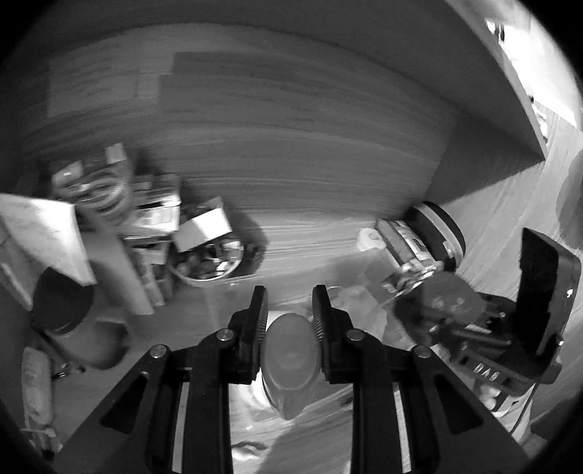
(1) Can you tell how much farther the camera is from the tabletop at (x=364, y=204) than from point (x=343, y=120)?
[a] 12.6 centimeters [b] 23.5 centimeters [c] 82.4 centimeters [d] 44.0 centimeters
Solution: a
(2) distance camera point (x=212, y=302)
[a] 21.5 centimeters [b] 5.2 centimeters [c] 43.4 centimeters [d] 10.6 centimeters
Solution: a
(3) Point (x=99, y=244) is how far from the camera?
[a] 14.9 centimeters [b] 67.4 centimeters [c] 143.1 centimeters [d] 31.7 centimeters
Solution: a
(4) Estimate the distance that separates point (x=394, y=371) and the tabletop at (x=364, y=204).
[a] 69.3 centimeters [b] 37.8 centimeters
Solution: b
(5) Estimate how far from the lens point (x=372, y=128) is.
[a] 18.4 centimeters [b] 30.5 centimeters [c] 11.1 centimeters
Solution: b
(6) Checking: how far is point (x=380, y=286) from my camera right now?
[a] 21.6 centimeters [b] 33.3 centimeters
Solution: b
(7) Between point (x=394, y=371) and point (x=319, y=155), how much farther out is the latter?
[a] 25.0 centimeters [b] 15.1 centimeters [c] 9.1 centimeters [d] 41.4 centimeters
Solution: a
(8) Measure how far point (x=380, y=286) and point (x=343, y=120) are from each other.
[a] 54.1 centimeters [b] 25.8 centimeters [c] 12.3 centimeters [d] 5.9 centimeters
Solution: b
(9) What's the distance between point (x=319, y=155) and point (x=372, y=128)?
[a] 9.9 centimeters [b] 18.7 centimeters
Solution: a
